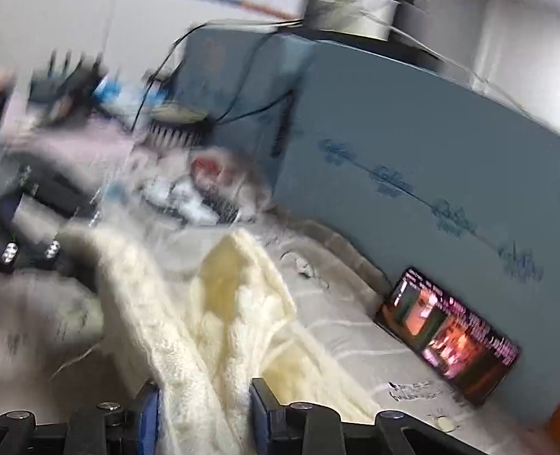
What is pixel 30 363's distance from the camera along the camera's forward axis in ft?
0.744

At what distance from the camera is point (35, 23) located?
1.710 metres

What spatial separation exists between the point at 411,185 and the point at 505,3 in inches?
149.70

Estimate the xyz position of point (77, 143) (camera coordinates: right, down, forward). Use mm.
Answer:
(-365, -167, 685)

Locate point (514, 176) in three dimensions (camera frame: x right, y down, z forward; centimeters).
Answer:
(24.3, -6.1, 37.5)

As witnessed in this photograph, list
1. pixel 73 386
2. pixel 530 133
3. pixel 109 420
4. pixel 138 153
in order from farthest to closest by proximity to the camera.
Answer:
pixel 138 153
pixel 530 133
pixel 73 386
pixel 109 420

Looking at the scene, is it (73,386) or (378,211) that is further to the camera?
(378,211)

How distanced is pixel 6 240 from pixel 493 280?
16.98 inches

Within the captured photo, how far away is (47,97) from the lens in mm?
851

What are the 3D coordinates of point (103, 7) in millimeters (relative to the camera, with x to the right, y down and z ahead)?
(-882, -1242, 1863)

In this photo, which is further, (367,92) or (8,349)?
(367,92)

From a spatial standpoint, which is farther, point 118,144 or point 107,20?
point 107,20

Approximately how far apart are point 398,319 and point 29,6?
7.429 ft

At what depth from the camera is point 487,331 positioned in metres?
0.373

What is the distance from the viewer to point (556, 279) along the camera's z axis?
0.347 meters

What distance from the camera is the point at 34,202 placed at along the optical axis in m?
0.213

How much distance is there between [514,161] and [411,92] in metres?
0.143

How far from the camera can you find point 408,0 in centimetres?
50.3

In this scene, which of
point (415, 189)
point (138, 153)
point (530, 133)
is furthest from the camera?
point (138, 153)

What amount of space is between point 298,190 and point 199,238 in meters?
0.181

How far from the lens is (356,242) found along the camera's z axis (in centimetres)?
51.9

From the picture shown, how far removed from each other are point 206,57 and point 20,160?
709mm

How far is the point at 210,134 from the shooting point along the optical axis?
799mm
